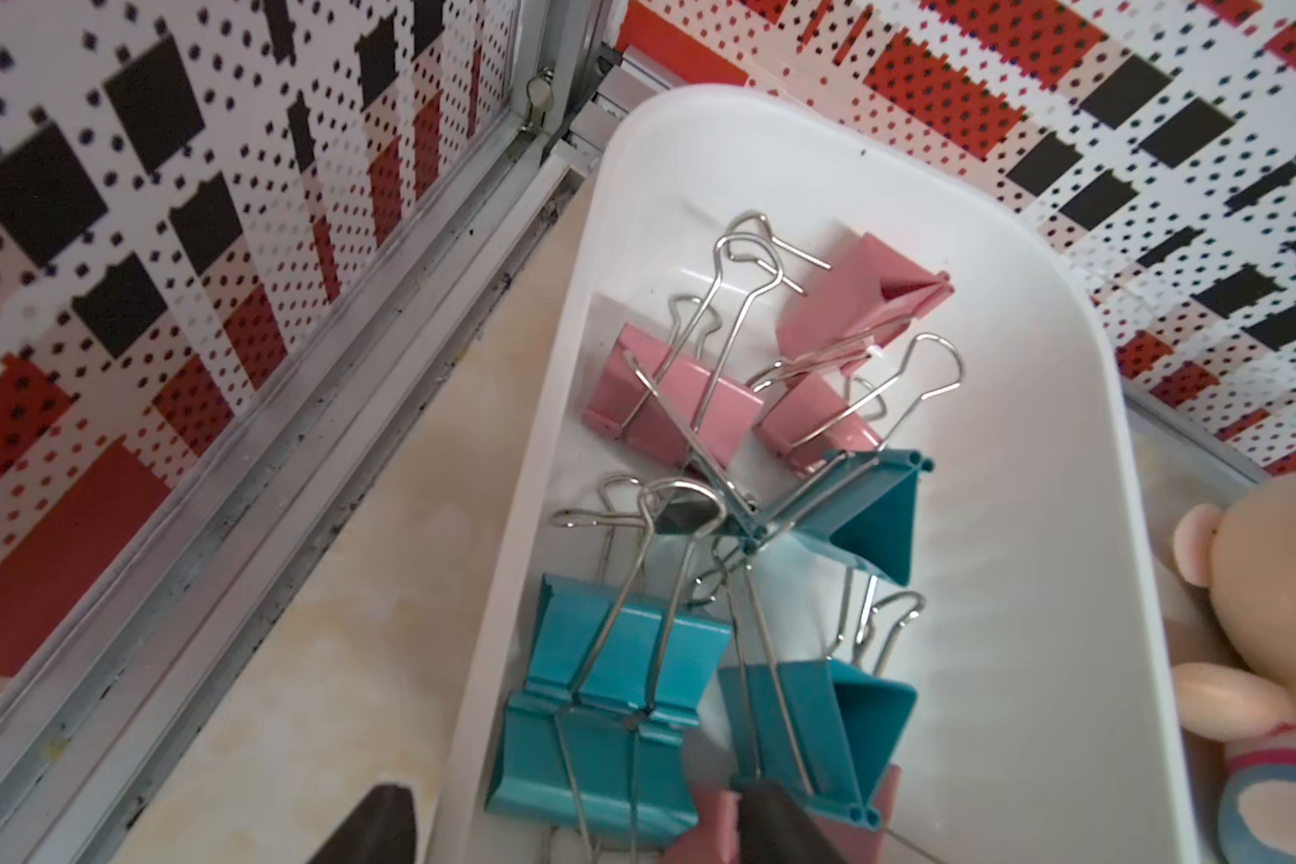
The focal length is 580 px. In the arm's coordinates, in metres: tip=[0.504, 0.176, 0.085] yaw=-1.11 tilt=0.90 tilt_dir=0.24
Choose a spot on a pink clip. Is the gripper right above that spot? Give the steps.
Pink clip: pixel (876, 290)
Going straight down, the gripper lands at: (510, 794)
Error right in the picture: about 0.111 m
Error up in the picture: about 0.139 m
Picture right, in the arm's axes = (cos(yaw), sin(yaw)) = (cos(-1.11), sin(-1.11)) = (0.445, -0.896)
Picture up, in the arm's axes = (-sin(yaw), cos(yaw)) = (0.896, 0.445)
Move = error right * picture right + error up * picture up = 0.111 * (0.445, -0.896) + 0.139 * (0.896, 0.445) = (0.174, -0.038) m
Target = tip + move = (0.504, 0.176) + (0.174, -0.038) = (0.678, 0.138) m
Distance to move = sqrt(0.174^2 + (-0.038)^2) = 0.178 m
Lined up (within 0.02 m)? 0.178 >= 0.02, so no
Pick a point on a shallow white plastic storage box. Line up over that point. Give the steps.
Shallow white plastic storage box: pixel (1038, 755)
Going straight down, the gripper lands at: (510, 794)
Error right in the picture: about 0.142 m
Error up in the picture: about 0.007 m
Picture right, in the arm's axes = (cos(yaw), sin(yaw)) = (cos(-1.11), sin(-1.11)) = (0.445, -0.896)
Picture up, in the arm's axes = (-sin(yaw), cos(yaw)) = (0.896, 0.445)
Move = error right * picture right + error up * picture up = 0.142 * (0.445, -0.896) + 0.007 * (0.896, 0.445) = (0.069, -0.124) m
Target = tip + move = (0.504, 0.176) + (0.069, -0.124) = (0.573, 0.052) m
Distance to move = sqrt(0.069^2 + (-0.124)^2) = 0.142 m
Lined up already (within 0.02 m)? 0.142 >= 0.02, so no
